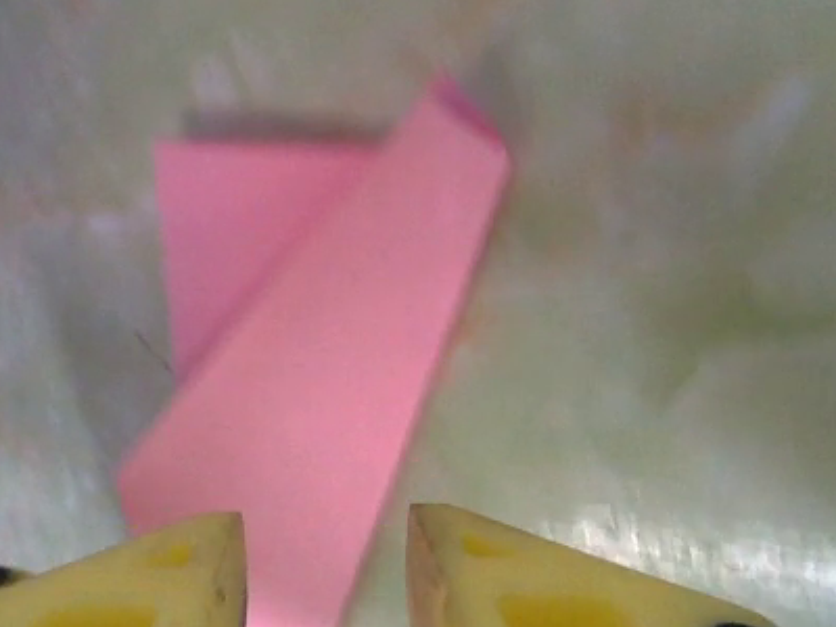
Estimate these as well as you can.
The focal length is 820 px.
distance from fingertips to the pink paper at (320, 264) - 64 millimetres
